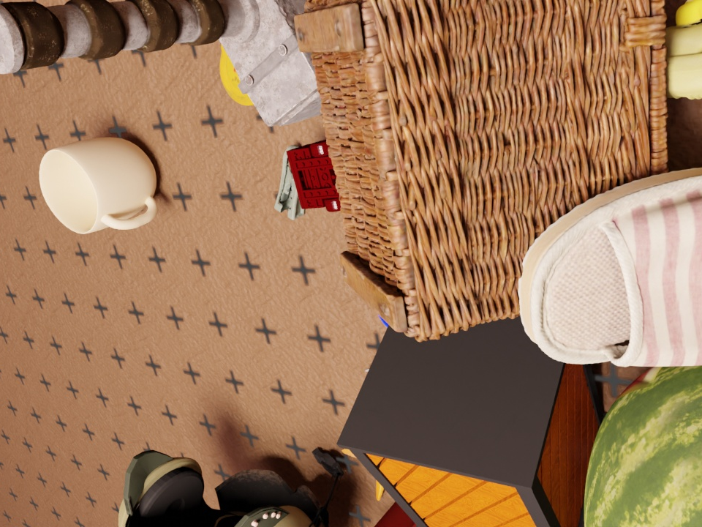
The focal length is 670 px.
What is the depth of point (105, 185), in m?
0.72
